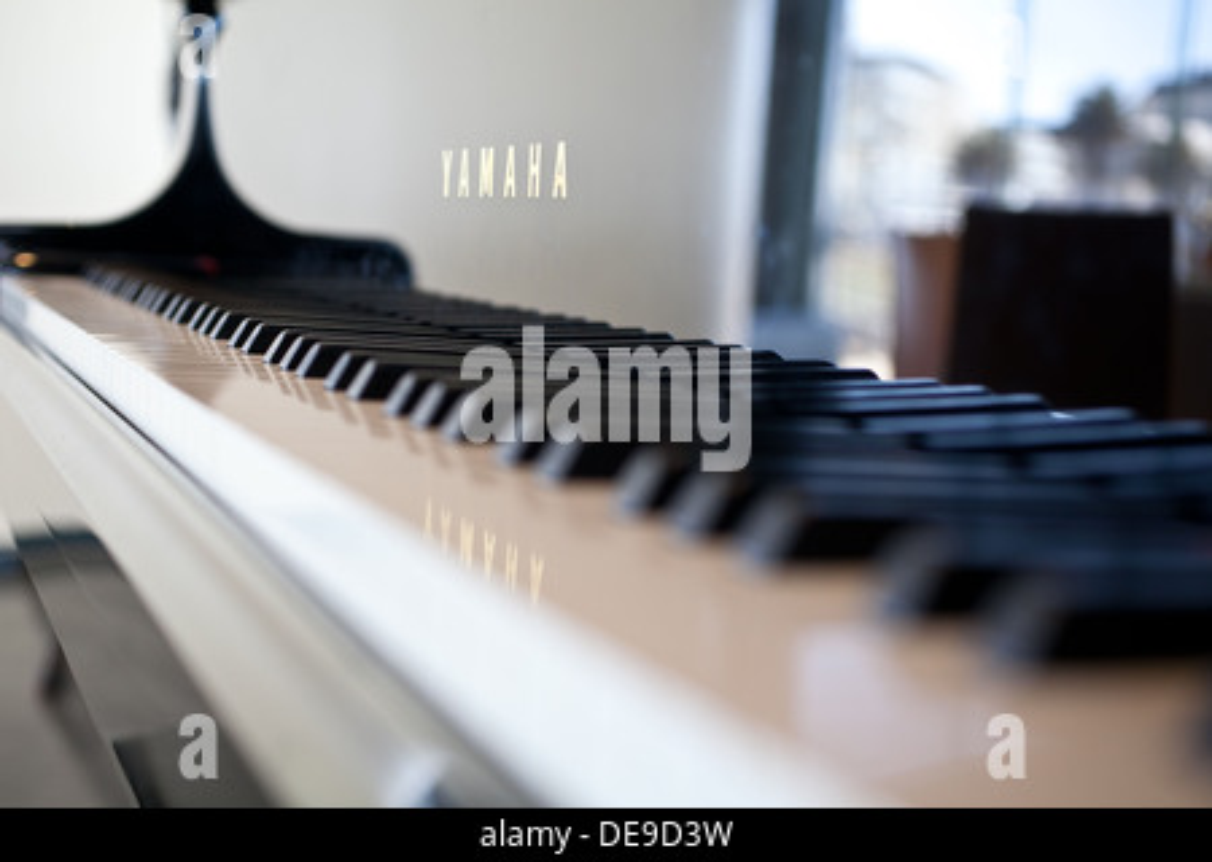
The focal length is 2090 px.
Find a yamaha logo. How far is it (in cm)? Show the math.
Location: (507, 171)
Edge pixels: (443, 173), (566, 171)
Size in the image = √((566 - 443)² + (173 - 171)²) = 123 px
Physical size ≈ 5.1 cm
Depth = focal length × physical size / size in the image = 2090 × 5.1 / 123 = 86.7 cm
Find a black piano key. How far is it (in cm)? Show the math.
Location: (898, 510)
Edge pixels: (742, 526), (1151, 505)
Size in the image = √((1151 - 742)² + (526 - 505)²) = 410 px
Physical size ≈ 8.6 cm
Depth = focal length × physical size / size in the image = 2090 × 8.6 / 410 = 43.8 cm
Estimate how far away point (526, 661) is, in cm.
41.9
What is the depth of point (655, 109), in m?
0.741
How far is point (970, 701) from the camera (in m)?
0.381
